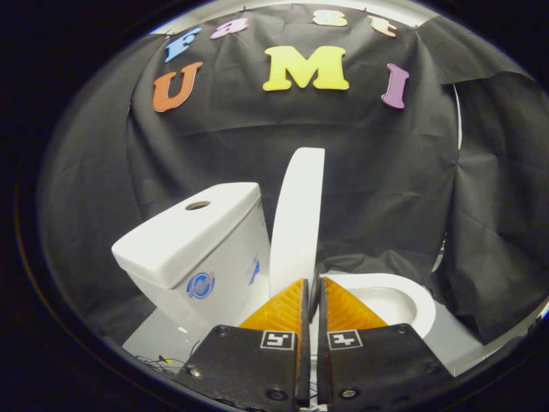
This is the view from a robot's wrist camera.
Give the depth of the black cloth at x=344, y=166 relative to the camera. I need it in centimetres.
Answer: 90.1 cm.
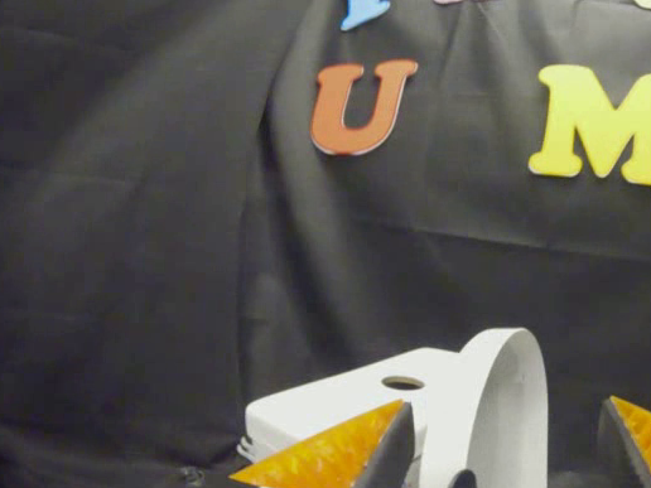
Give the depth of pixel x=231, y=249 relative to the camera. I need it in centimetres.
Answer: 130.3 cm.
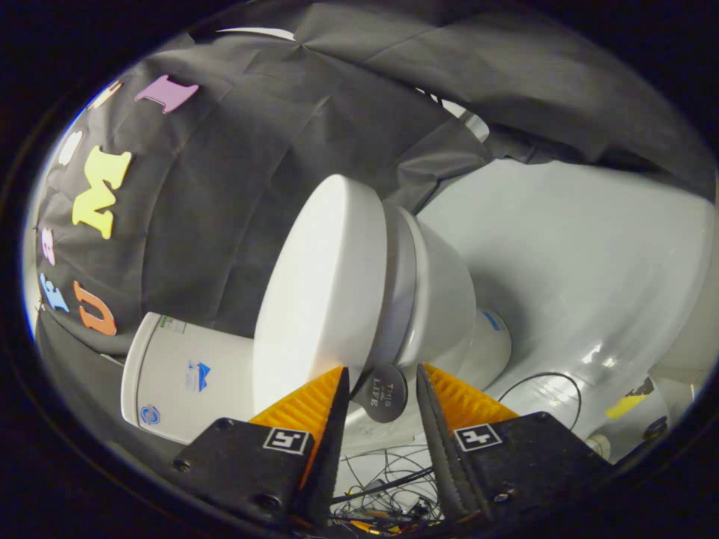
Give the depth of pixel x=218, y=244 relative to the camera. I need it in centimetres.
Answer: 88.5 cm.
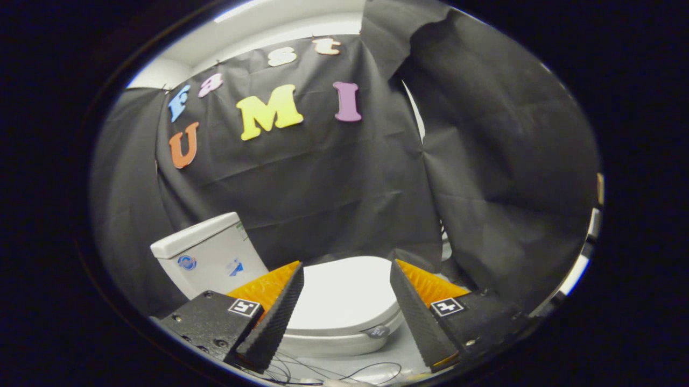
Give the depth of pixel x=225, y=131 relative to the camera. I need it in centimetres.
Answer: 84.6 cm.
